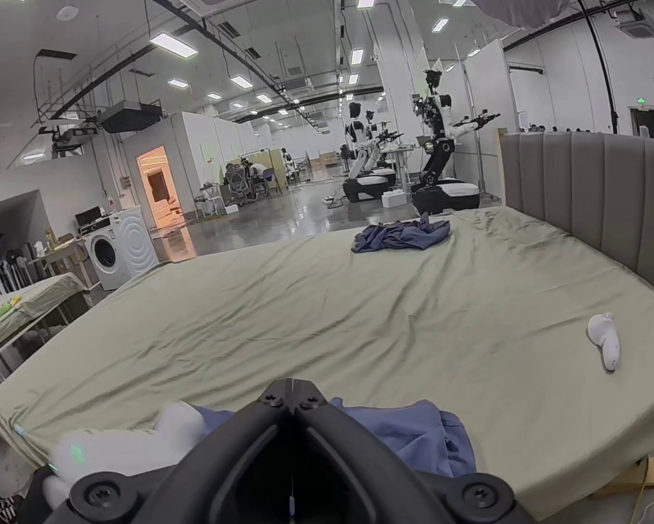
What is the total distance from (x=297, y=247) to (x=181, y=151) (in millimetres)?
7182

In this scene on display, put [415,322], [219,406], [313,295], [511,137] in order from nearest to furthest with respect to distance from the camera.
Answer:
[219,406]
[415,322]
[313,295]
[511,137]

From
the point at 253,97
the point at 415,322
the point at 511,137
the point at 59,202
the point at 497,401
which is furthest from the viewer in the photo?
the point at 253,97

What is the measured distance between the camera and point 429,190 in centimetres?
255.7

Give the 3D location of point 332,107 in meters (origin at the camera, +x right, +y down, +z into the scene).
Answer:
(0.268, -4.554, 7.368)

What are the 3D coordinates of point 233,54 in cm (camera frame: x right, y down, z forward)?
(-193.7, -472.3, 480.8)

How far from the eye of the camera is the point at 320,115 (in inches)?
293.66

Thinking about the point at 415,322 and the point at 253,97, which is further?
the point at 253,97

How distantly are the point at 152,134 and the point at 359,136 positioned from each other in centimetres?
610.9

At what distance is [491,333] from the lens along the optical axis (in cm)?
44.7

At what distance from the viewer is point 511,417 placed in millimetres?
283

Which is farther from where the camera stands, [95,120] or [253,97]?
[253,97]

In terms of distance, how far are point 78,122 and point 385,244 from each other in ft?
26.847

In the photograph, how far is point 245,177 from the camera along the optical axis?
692.4 cm

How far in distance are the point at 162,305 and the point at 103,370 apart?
349 millimetres

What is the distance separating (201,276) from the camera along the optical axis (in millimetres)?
1020

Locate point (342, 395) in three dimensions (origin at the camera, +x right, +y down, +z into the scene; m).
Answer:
(0.027, 0.204, 0.391)

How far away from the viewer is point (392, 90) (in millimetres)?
5397

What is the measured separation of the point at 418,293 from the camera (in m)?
0.627

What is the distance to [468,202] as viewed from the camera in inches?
98.33

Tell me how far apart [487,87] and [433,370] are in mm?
3287

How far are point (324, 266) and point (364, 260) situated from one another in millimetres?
130
